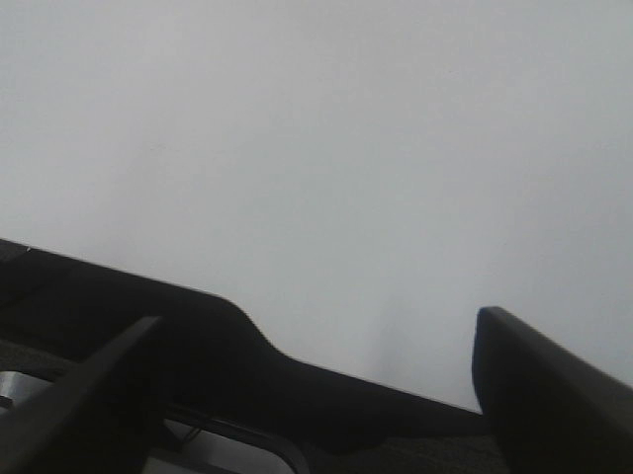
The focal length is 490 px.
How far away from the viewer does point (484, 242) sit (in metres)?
0.31

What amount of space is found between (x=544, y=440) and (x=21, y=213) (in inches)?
13.33

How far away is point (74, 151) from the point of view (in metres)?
0.34

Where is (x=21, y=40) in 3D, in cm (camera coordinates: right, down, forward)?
(-21.7, -13.2, 36.6)

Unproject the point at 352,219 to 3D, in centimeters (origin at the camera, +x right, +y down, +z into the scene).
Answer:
(2.3, 0.0, 32.0)

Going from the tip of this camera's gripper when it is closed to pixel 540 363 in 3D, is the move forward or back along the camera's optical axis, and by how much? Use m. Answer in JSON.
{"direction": "back", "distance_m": 0.031}

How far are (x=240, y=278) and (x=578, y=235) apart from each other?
0.698 feet

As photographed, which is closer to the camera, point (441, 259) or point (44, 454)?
point (44, 454)

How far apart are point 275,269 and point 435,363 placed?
11.2 cm

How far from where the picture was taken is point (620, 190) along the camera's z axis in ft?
1.03

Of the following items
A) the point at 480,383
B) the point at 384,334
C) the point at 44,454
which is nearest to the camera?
the point at 44,454

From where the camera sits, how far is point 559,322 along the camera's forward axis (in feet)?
0.98

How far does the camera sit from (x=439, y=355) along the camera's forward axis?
0.29 meters

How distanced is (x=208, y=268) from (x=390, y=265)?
4.54 inches

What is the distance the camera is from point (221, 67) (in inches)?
13.98

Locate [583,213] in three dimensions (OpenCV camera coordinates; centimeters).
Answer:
(16.8, -0.4, 31.5)

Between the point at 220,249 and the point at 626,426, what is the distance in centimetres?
27.0

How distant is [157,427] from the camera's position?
0.11 meters

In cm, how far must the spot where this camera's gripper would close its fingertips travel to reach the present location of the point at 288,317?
18.6

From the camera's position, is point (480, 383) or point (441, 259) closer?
point (480, 383)

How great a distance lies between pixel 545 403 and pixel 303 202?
245 mm

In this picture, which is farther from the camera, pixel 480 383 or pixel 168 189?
pixel 168 189

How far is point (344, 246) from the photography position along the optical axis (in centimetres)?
31.5

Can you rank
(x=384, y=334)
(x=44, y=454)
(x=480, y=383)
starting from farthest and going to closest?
(x=384, y=334)
(x=480, y=383)
(x=44, y=454)

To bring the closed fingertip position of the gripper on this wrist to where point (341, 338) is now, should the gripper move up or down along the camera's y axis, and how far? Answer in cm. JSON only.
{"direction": "down", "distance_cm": 4.0}

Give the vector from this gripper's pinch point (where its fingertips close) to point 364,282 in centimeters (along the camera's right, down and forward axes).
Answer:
(3.0, 0.8, 18.8)

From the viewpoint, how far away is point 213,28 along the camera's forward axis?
1.197 feet
